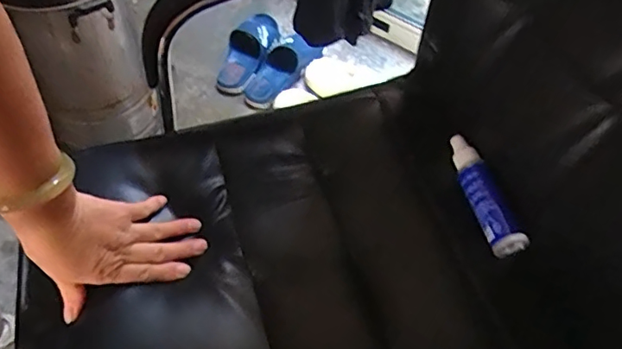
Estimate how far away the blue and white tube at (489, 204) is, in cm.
55.2
